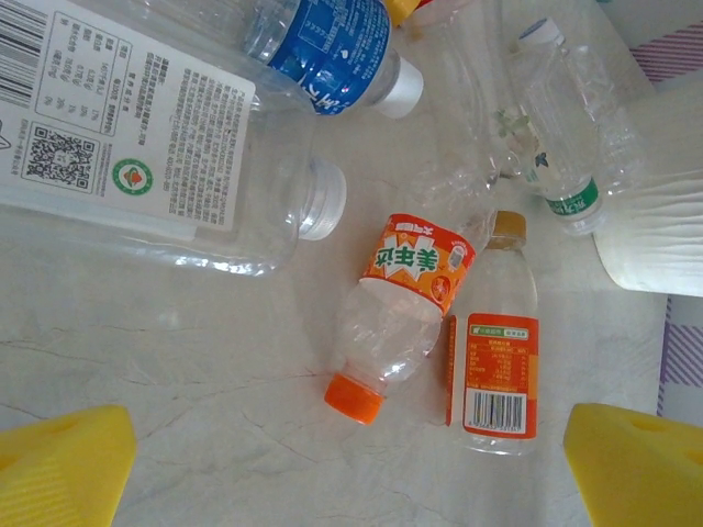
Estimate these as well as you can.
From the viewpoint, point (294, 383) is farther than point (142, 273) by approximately 4.7 centimetres.
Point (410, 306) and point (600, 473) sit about 14.3 centimetres from each other.
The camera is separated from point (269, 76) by 17.1 centimetres.
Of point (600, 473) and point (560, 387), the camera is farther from point (560, 387).
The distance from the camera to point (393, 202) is 28.4 centimetres.
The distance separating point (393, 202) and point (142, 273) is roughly 16.0 centimetres.
